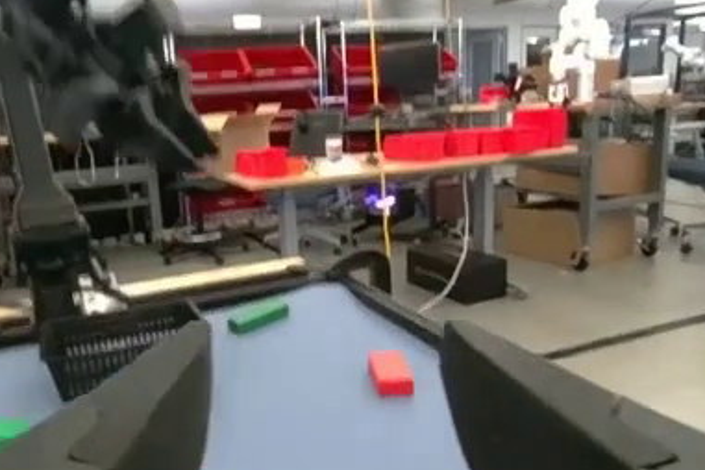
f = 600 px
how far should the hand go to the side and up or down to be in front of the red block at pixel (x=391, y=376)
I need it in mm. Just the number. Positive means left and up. (-93, -231)
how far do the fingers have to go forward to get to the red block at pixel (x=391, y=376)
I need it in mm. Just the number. 342
